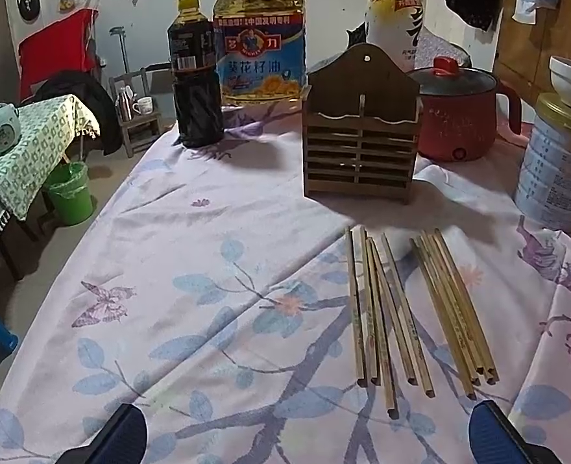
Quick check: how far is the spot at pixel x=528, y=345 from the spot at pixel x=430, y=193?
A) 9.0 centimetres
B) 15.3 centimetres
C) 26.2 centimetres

C

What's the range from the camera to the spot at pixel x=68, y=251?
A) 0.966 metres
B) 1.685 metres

B

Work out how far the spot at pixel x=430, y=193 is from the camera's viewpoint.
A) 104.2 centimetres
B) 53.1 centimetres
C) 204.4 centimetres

B

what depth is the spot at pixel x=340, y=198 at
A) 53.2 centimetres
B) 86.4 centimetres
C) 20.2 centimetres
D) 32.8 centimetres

A

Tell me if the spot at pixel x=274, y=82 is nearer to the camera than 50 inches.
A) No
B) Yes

B

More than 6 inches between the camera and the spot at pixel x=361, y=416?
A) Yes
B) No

A

